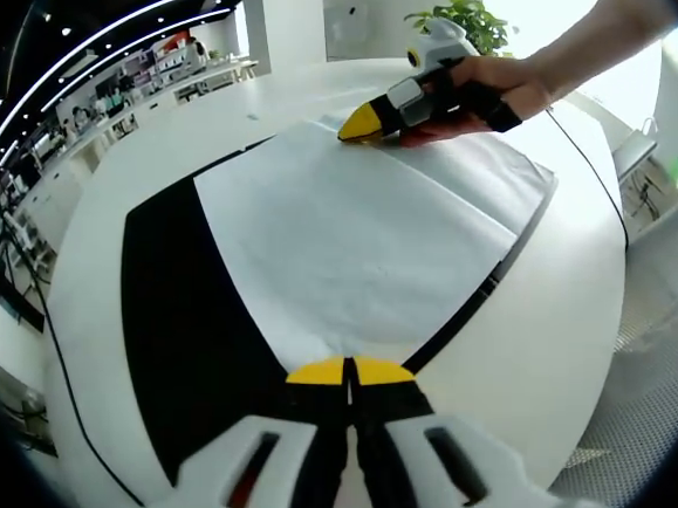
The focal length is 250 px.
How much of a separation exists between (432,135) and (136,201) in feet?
1.253

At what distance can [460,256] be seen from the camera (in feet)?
0.509

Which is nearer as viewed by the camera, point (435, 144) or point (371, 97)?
point (435, 144)

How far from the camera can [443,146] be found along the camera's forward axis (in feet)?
0.809

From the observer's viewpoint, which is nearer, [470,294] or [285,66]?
[470,294]

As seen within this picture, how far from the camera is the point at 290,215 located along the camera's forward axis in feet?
0.638

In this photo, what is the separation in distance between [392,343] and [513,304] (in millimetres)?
88

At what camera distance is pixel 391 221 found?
180mm

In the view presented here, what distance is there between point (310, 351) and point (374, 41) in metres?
3.339

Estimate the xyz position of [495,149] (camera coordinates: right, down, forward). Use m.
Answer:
(0.199, -0.132, 0.247)

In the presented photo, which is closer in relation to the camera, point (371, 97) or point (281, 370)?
point (281, 370)

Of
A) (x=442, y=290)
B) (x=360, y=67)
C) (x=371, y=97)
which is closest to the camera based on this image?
(x=442, y=290)

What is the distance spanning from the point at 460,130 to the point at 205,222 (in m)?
0.268

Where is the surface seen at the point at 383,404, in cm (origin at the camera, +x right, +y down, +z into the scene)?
(1.4, 4.9, 6.8)

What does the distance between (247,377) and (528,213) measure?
0.252 metres

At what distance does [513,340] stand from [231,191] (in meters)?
0.269

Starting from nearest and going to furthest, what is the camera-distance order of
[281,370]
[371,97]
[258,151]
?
[281,370] < [258,151] < [371,97]

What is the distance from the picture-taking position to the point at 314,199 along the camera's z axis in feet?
0.671

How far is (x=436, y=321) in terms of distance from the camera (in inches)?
5.15

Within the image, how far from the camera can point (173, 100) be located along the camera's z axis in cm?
143.6

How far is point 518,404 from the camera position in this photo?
0.092 m

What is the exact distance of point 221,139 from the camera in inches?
13.05

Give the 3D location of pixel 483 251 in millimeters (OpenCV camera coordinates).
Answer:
(103, -1, 156)
